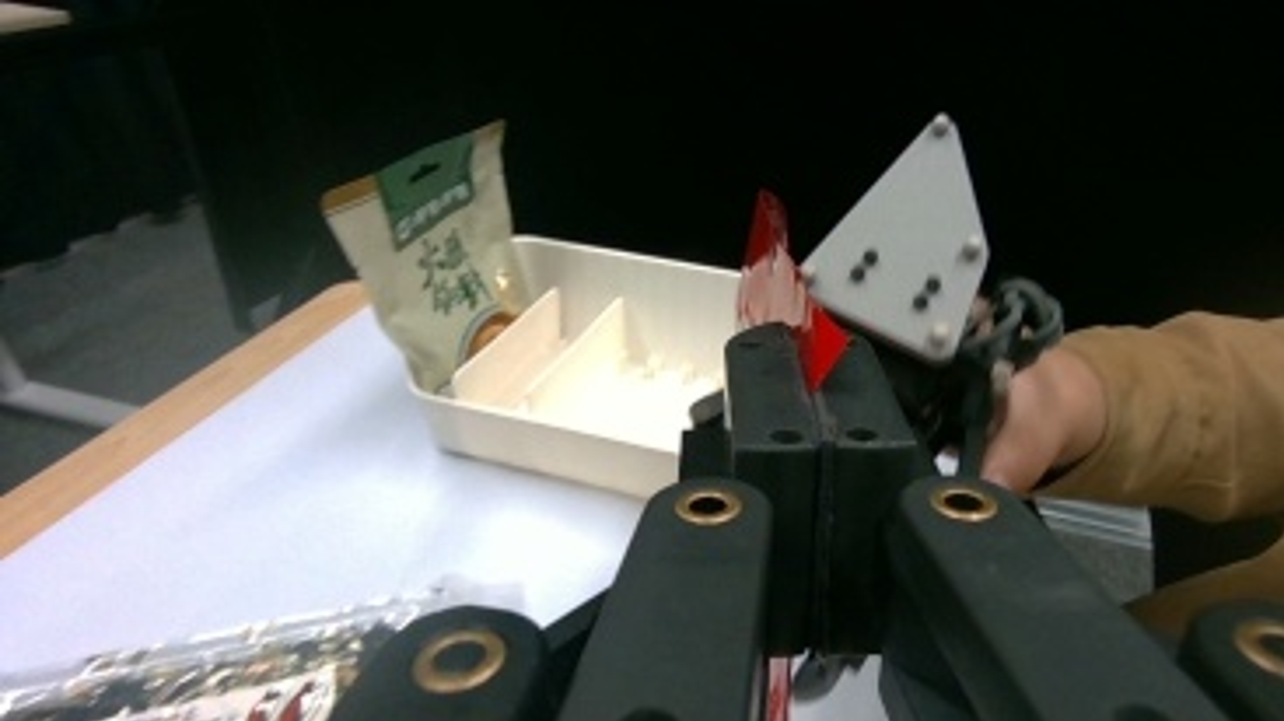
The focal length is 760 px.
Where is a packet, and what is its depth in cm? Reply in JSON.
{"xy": [418, 218], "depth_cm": 42.8}
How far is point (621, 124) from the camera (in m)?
1.02
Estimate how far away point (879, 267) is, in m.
0.23
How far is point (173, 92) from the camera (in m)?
1.22
